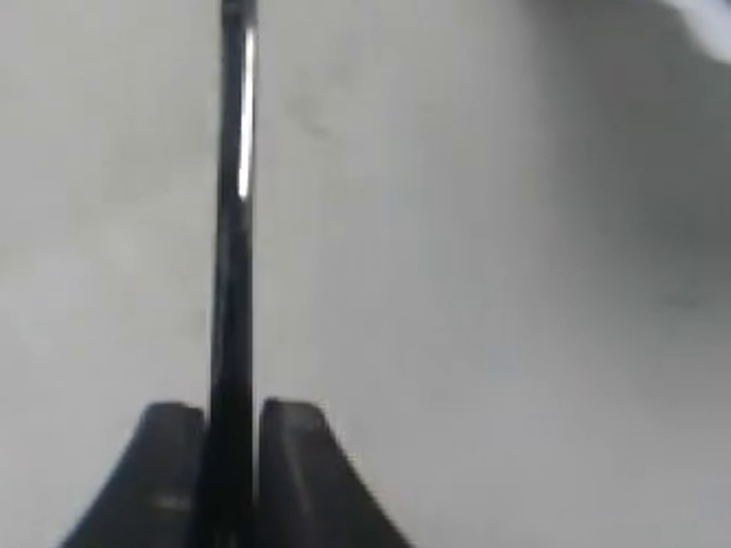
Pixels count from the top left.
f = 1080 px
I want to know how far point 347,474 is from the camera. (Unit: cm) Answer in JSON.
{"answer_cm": 10.2}
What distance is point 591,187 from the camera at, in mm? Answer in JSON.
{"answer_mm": 264}
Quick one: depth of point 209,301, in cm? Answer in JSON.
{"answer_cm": 24.3}
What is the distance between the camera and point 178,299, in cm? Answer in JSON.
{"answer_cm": 24.1}
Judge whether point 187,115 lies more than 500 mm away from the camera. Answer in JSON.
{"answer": false}
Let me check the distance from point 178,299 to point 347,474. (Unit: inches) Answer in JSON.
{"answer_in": 5.7}
